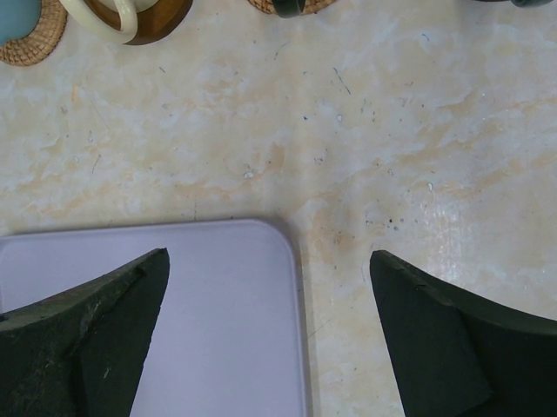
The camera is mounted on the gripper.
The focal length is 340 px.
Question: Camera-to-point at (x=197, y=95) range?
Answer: roughly 28.3 centimeters

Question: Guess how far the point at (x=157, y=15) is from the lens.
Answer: roughly 27.7 centimeters

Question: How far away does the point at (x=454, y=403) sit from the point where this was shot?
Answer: roughly 8.3 centimeters

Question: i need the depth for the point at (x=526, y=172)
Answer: roughly 23.4 centimeters

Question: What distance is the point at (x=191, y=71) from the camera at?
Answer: roughly 28.4 centimeters

